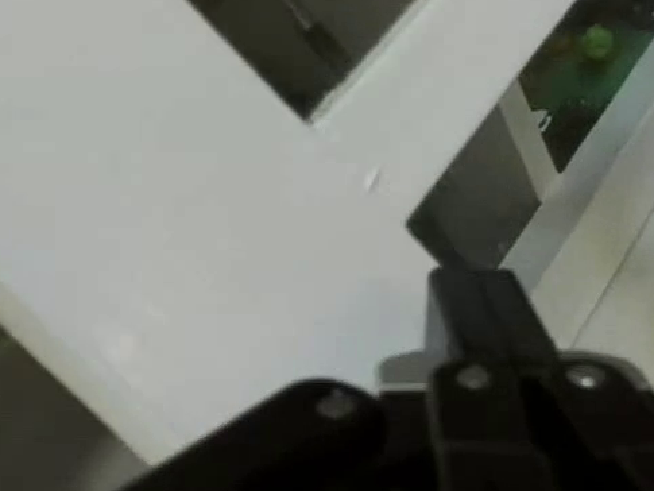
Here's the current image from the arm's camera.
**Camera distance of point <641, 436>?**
about 11.5 centimeters

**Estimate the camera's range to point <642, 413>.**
about 12.1 centimeters

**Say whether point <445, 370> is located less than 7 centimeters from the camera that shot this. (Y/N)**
N

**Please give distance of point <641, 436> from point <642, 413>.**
about 0.6 centimeters

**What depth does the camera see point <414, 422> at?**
about 12.8 centimeters

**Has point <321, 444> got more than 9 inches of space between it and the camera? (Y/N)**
N

